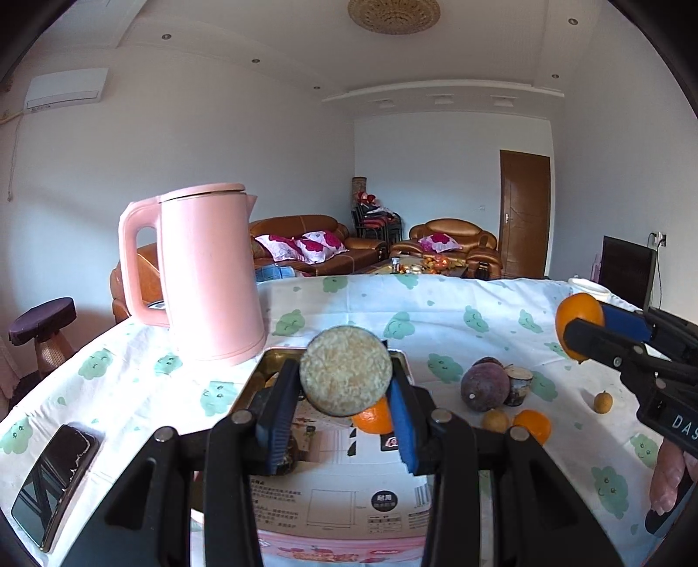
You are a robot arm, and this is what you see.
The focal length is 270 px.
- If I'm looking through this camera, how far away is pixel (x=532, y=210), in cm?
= 328.2
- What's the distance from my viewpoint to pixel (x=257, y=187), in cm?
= 281.9
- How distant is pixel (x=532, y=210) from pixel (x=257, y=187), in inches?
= 159.6
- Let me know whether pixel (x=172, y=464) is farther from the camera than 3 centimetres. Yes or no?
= Yes
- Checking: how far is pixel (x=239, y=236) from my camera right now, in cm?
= 30.7
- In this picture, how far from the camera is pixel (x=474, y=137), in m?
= 3.363
